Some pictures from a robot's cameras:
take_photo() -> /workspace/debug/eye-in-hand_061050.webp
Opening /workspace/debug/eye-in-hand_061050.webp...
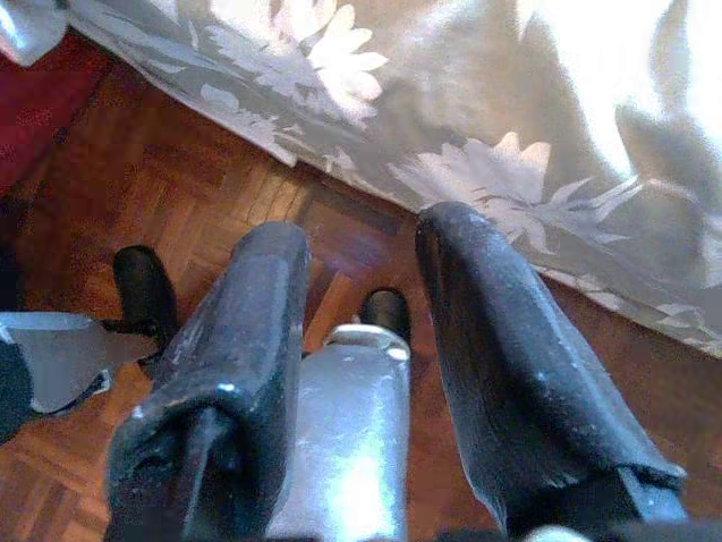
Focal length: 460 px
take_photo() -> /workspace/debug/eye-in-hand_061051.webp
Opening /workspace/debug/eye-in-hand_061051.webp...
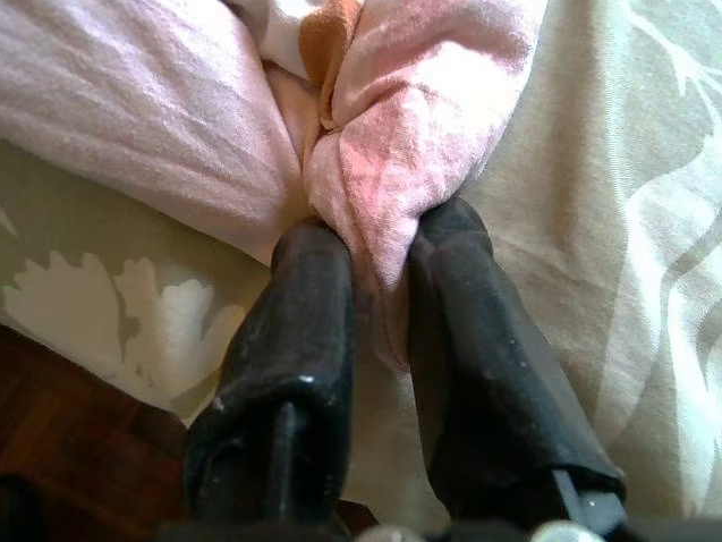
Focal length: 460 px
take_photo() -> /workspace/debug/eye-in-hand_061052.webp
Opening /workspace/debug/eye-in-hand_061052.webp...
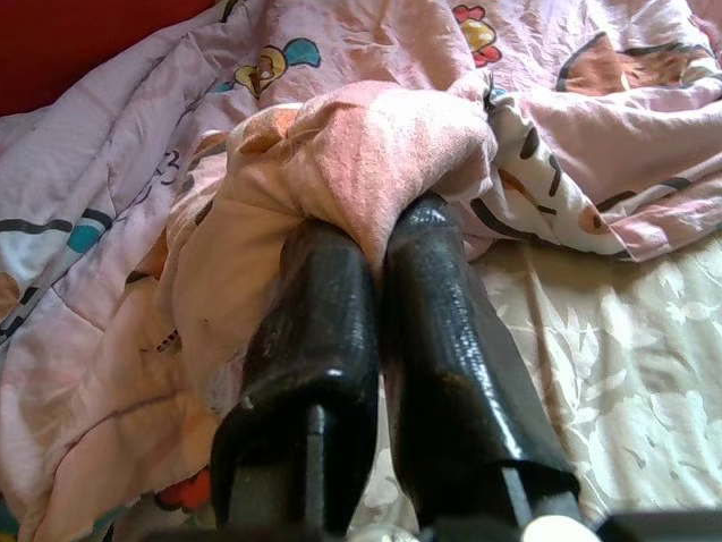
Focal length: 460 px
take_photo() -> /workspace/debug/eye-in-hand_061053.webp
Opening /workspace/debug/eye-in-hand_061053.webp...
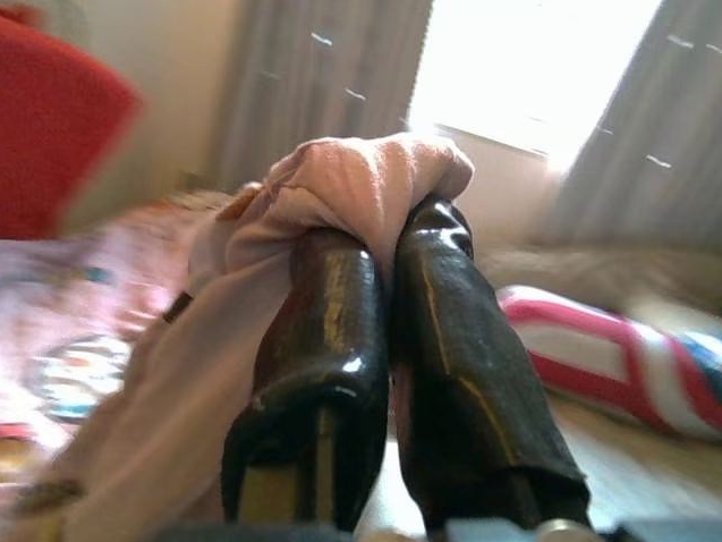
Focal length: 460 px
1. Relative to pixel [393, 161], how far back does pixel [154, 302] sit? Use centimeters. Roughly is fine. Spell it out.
Seventy-six centimetres.
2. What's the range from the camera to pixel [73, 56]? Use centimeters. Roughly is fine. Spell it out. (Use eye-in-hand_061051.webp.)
Seven centimetres.
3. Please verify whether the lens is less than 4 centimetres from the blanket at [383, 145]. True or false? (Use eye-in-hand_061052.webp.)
False.
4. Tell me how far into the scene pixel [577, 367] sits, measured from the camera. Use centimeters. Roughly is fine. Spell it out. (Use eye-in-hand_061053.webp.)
Ninety-six centimetres.
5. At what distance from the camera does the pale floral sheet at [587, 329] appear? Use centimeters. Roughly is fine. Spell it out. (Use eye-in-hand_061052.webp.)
Thirty-six centimetres.
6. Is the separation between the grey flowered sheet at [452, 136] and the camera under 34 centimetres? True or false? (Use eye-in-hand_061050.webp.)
True.
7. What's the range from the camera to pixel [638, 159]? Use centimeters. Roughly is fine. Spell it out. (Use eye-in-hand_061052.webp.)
Thirty-nine centimetres.
